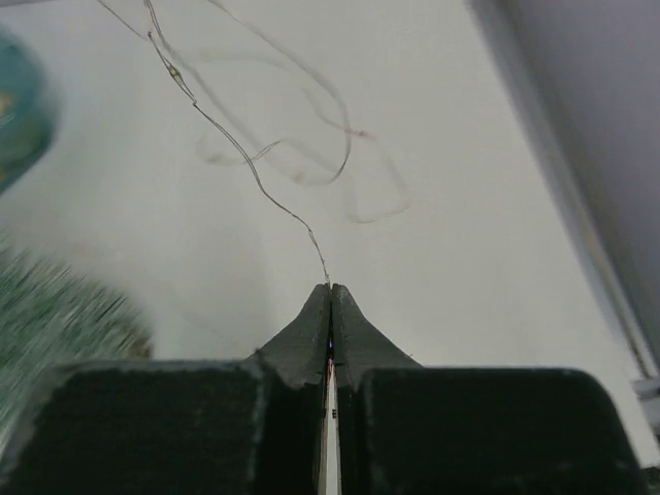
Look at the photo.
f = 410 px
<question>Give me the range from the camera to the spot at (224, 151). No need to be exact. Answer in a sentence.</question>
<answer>By my estimate, the spot at (224, 151) is 47 centimeters from the camera.</answer>
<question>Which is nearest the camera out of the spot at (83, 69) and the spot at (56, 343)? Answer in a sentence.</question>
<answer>Looking at the spot at (83, 69) and the spot at (56, 343), what sits nearer the lens is the spot at (56, 343).</answer>
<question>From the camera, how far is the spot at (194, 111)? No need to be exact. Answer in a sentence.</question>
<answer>The camera is separated from the spot at (194, 111) by 49 centimeters.</answer>
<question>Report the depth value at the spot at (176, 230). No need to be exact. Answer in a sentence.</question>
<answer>Looking through the camera, the spot at (176, 230) is about 43 centimeters away.</answer>
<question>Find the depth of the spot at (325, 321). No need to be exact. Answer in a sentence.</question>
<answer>By my estimate, the spot at (325, 321) is 11 centimeters from the camera.</answer>
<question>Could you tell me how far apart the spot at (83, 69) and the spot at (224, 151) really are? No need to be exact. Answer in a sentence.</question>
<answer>The Euclidean distance from the spot at (83, 69) to the spot at (224, 151) measures 23 centimeters.</answer>
